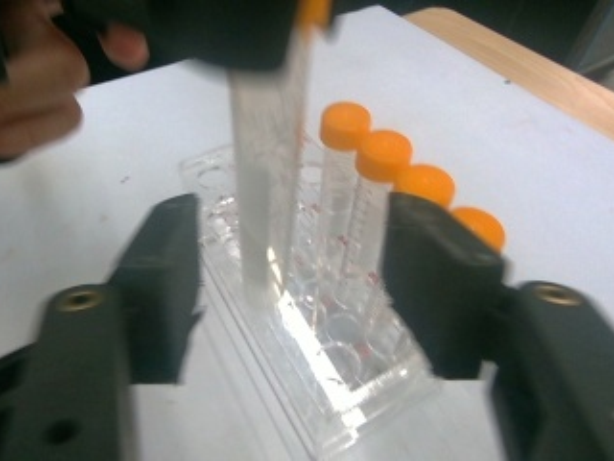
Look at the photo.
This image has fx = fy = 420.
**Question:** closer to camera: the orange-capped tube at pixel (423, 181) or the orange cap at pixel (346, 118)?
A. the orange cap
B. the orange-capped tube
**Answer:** B. the orange-capped tube

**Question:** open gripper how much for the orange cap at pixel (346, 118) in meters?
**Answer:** 0.019 m.

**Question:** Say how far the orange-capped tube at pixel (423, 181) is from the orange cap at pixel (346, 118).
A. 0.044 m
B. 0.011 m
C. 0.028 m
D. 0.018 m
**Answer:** A. 0.044 m

